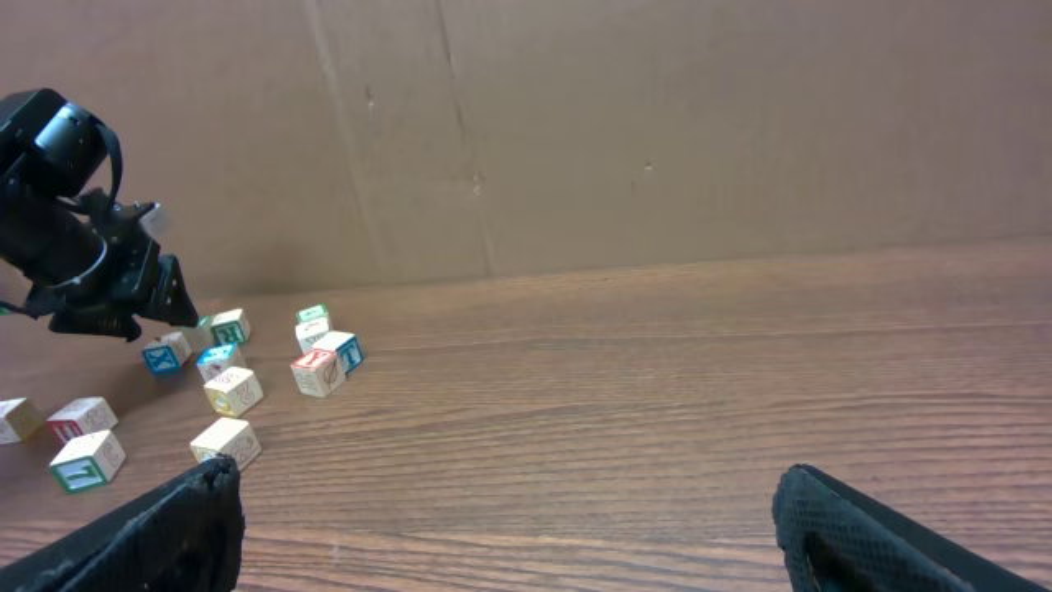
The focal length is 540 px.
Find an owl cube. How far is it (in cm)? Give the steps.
Pixel: (316, 369)
Edge pixels: (310, 353), (327, 394)
Size in the image = sqrt((327 - 310)^2 + (394 - 353)^2) = 44 px
True size: about 3.9 cm
Distance = focal length * true size / size in the image = 540 * 3.9 / 44 = 47.9 cm
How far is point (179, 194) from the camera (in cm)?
69.9
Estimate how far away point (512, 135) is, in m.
0.577
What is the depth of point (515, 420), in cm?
39.9
